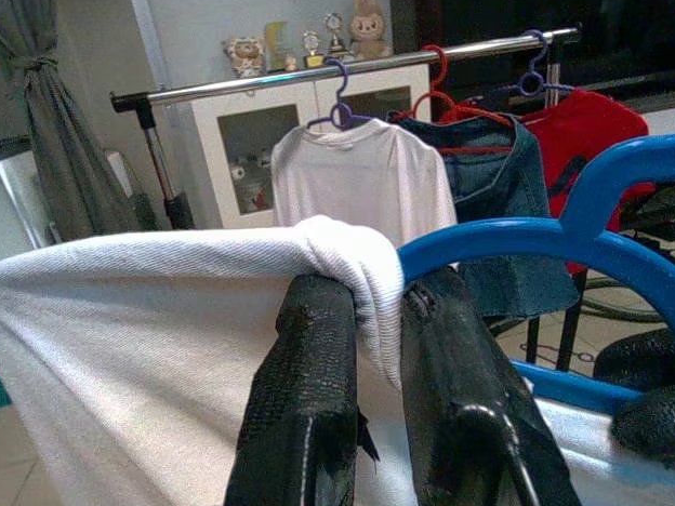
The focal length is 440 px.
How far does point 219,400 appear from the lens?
0.126 meters

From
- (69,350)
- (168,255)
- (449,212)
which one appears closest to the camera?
(168,255)

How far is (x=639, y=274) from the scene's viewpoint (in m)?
0.113

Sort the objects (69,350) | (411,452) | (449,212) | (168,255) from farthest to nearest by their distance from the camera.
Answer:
(449,212) > (69,350) > (168,255) > (411,452)

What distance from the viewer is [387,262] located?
0.268 feet

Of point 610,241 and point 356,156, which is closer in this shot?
point 610,241

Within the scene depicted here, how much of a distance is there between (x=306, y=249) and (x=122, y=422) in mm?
100

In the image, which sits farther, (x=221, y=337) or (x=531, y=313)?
(x=531, y=313)

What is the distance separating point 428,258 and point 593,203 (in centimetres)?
4.3

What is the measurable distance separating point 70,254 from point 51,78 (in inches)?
60.30

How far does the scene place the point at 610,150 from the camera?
10.8 cm

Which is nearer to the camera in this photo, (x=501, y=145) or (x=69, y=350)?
(x=69, y=350)

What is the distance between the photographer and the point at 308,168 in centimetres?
80.7

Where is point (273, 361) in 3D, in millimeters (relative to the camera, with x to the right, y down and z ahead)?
(-10, 17, 67)

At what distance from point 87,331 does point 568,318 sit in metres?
1.124

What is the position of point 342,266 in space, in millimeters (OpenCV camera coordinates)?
(1, 3, 81)

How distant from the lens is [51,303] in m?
0.135

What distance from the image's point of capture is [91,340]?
0.136m

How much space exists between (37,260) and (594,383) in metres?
0.177

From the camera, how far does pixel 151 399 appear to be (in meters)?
0.135

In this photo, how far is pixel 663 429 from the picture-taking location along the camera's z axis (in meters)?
0.129

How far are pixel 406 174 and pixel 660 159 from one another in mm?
603

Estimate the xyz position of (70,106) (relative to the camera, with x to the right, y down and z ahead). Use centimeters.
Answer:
(-83.0, -45.7, 135.8)
